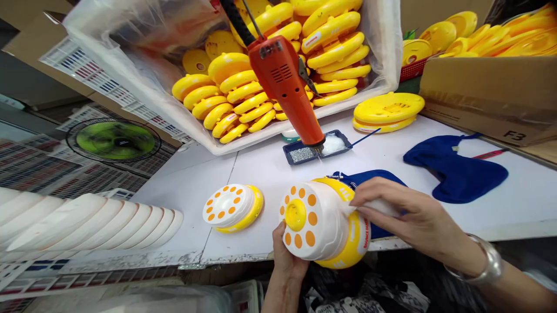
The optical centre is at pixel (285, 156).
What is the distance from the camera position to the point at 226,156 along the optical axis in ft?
2.62

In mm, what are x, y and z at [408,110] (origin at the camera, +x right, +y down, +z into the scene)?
(348, -173, 389)

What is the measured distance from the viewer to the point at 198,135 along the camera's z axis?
0.59m

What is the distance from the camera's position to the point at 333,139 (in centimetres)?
49.8

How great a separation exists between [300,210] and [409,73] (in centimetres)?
91.0

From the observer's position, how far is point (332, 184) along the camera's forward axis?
0.25 m

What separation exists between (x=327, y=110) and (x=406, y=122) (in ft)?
0.85

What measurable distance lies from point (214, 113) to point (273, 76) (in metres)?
0.51

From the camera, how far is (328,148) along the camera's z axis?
1.593ft

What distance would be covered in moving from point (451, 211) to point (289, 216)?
0.31 m

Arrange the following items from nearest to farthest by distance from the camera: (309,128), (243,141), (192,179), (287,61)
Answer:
(287,61), (309,128), (243,141), (192,179)

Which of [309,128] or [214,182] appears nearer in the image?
[309,128]

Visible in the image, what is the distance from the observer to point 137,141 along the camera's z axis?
1.20 m

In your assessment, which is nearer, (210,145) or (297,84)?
(297,84)

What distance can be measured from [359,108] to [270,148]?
431 mm

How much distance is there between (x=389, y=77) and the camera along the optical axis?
1.529 feet

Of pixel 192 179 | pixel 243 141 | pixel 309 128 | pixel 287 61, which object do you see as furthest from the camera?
pixel 192 179

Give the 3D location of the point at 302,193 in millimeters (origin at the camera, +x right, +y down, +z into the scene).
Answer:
(28, 91, 248)

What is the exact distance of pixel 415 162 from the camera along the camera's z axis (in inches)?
13.72

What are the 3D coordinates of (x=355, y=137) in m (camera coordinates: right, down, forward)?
(0.263, -0.094, 0.524)

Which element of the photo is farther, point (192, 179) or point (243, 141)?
point (192, 179)

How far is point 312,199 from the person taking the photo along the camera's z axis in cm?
21.9

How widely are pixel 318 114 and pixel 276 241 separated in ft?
1.77
